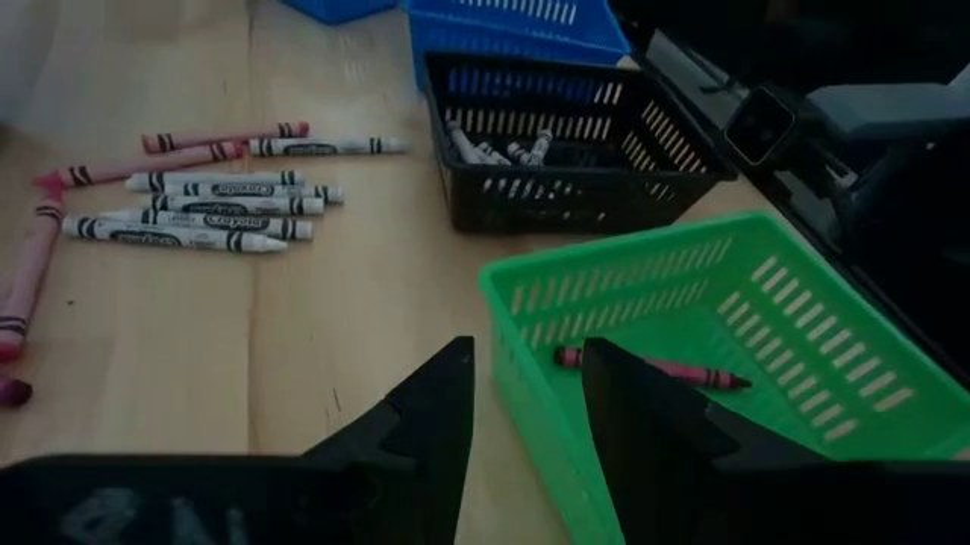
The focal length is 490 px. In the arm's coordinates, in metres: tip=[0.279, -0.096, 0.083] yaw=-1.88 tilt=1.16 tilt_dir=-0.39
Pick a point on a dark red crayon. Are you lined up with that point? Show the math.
Dark red crayon: pixel (732, 383)
Spot straight below the gripper: (472, 514)
Error right in the image ~ 0.116 m
Error up in the image ~ 0.061 m
Image right, in the arm's axes = (cos(yaw), sin(yaw)) = (cos(-1.88), sin(-1.88)) = (-0.304, -0.953)
Image up, in the arm's axes = (-sin(yaw), cos(yaw)) = (0.953, -0.304)
Move = error right * image right + error up * image up = 0.116 * (-0.304, -0.953) + 0.061 * (0.953, -0.304) = (0.023, -0.129) m
Target = tip + move = (0.279, -0.096) + (0.023, -0.129) = (0.302, -0.225) m
Distance to move = sqrt(0.023**2 + (-0.129)**2) = 0.131 m
Lined up (within 0.02 m)? 0.131 >= 0.02, so no
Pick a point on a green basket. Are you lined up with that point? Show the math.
Green basket: pixel (708, 294)
Spot straight below the gripper: (472, 514)
Error right in the image ~ 0.116 m
Error up in the image ~ 0.108 m
Image right, in the arm's axes = (cos(yaw), sin(yaw)) = (cos(-1.88), sin(-1.88)) = (-0.304, -0.953)
Image up, in the arm's axes = (-sin(yaw), cos(yaw)) = (0.953, -0.304)
Move = error right * image right + error up * image up = 0.116 * (-0.304, -0.953) + 0.108 * (0.953, -0.304) = (0.068, -0.143) m
Target = tip + move = (0.279, -0.096) + (0.068, -0.143) = (0.347, -0.239) m
Distance to move = sqrt(0.068**2 + (-0.143)**2) = 0.158 m
Lined up (within 0.02 m)? 0.158 >= 0.02, so no
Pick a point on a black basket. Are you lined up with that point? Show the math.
Black basket: pixel (647, 141)
Spot straight below the gripper: (472, 514)
Error right in the image ~ 0.100 m
Error up in the image ~ 0.220 m
Image right, in the arm's axes = (cos(yaw), sin(yaw)) = (cos(-1.88), sin(-1.88)) = (-0.304, -0.953)
Image up, in the arm's axes = (-sin(yaw), cos(yaw)) = (0.953, -0.304)
Move = error right * image right + error up * image up = 0.100 * (-0.304, -0.953) + 0.220 * (0.953, -0.304) = (0.179, -0.162) m
Target = tip + move = (0.279, -0.096) + (0.179, -0.162) = (0.458, -0.258) m
Distance to move = sqrt(0.179**2 + (-0.162)**2) = 0.241 m
Lined up (within 0.02 m)? 0.241 >= 0.02, so no
